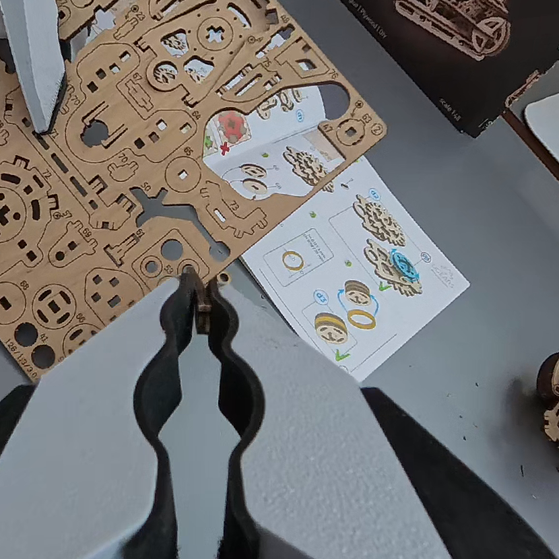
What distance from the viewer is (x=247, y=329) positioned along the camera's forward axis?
0.363 feet

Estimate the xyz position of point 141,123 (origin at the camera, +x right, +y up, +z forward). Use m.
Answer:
(-0.060, 0.064, 0.228)

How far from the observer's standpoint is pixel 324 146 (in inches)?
9.00

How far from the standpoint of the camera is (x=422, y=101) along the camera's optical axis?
0.475 meters

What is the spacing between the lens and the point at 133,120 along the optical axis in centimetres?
22.8

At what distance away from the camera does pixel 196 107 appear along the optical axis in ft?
0.749

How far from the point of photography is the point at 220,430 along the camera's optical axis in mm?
247

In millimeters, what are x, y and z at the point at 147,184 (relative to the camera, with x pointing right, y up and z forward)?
(-56, 38, 225)

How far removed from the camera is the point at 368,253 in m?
0.354

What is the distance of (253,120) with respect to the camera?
1.157 ft

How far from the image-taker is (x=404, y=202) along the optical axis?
1.304 feet

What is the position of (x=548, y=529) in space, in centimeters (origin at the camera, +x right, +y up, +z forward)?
(14.4, -13.9, 30.8)
